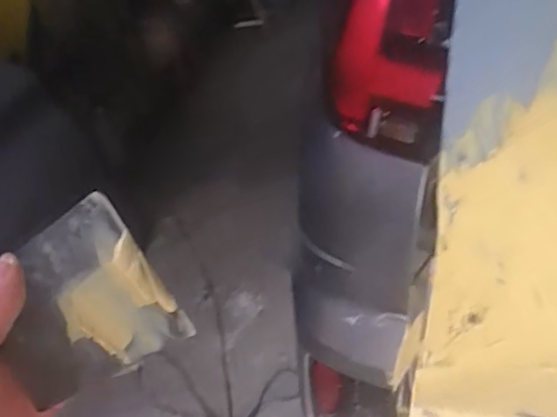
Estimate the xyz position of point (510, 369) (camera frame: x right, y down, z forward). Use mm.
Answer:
(93, 64, 252)

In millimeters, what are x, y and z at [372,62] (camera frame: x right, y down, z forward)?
(96, -149, 641)

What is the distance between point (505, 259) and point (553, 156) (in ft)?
0.148

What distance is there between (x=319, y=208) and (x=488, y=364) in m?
0.524

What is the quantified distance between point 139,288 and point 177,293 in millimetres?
1615

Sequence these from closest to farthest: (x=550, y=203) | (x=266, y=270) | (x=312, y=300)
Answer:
(x=550, y=203) < (x=312, y=300) < (x=266, y=270)

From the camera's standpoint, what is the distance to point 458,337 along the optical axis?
0.843ft

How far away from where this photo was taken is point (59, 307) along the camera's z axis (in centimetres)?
37.0

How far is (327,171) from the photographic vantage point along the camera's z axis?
73.9 cm

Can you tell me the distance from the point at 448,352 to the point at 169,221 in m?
2.016

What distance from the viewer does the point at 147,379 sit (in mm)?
1734

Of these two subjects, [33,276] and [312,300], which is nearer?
[33,276]

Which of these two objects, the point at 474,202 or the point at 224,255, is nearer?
the point at 474,202

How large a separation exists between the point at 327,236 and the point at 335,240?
1.1 cm

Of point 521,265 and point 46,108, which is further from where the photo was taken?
point 46,108

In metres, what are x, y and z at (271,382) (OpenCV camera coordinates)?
(-0.019, 0.475, 1.720)

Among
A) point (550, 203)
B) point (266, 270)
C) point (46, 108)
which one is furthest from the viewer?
point (266, 270)

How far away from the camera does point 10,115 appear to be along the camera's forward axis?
4.650 feet

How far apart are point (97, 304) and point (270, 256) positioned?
172.3cm

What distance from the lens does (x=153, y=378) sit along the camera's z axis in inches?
68.41

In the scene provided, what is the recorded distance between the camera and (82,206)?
0.385 meters

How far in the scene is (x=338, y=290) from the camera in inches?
32.29

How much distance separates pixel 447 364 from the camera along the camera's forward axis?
0.256 meters
